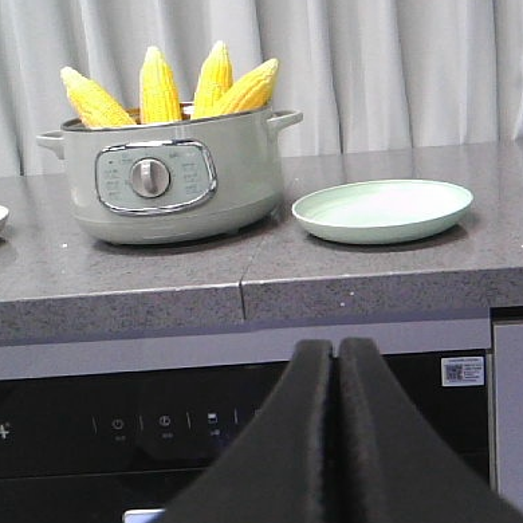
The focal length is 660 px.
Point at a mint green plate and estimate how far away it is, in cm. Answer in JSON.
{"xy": [377, 212], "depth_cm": 76.4}
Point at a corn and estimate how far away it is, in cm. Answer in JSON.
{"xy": [99, 111], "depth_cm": 76.9}
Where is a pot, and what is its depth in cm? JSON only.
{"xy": [189, 179], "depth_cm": 67.4}
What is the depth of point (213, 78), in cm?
83.2
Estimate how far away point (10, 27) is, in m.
1.20
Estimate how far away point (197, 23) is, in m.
1.17
